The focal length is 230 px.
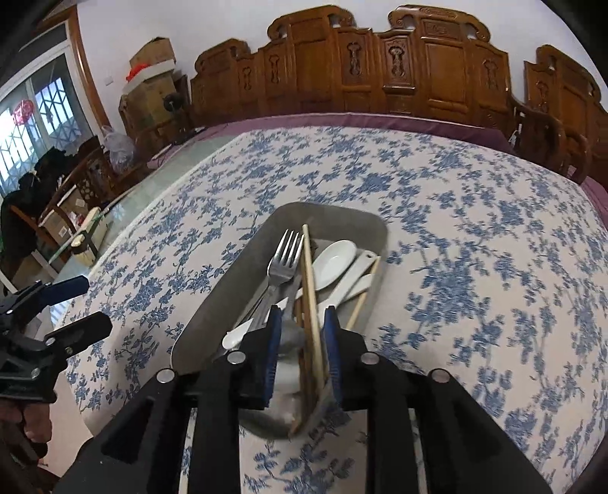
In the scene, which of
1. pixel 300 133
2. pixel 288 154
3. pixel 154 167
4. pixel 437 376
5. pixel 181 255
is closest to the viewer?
pixel 437 376

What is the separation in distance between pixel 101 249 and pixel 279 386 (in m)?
0.561

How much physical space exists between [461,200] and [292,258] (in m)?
0.267

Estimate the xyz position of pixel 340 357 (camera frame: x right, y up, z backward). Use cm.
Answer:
(1.4, -3.7, -8.0)

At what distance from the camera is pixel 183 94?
4.602ft

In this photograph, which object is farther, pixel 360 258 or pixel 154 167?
pixel 154 167

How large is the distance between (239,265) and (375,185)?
0.802ft

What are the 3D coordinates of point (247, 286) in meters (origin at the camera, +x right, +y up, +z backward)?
(-0.055, -0.030, -0.233)

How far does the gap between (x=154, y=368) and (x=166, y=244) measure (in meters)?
0.218

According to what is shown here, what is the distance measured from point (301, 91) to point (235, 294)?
129.6cm

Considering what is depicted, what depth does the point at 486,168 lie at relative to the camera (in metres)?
0.332

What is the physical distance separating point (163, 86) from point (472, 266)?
2.124 meters

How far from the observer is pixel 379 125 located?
824mm

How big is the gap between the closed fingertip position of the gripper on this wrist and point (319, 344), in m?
0.059

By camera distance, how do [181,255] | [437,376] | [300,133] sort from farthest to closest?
[300,133], [181,255], [437,376]

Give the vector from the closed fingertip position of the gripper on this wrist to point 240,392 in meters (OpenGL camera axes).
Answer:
(-0.022, -0.009, 0.063)

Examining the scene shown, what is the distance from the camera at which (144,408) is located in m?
0.050

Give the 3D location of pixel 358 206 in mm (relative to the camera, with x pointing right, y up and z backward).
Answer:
(77, 70, -312)

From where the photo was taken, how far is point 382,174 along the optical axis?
1.187 ft

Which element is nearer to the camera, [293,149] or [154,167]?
[293,149]

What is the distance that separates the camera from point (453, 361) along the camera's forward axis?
0.156m

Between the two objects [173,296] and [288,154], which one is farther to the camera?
[288,154]

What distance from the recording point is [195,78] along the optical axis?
1287 mm

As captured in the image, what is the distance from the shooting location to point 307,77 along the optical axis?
1020 millimetres

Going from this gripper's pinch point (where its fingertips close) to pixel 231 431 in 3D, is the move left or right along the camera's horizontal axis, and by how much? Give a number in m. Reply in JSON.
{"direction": "left", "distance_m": 0.020}

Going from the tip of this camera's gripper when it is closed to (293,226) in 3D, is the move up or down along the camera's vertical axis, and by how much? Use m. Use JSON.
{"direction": "up", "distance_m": 0.071}

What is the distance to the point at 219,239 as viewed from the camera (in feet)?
1.061
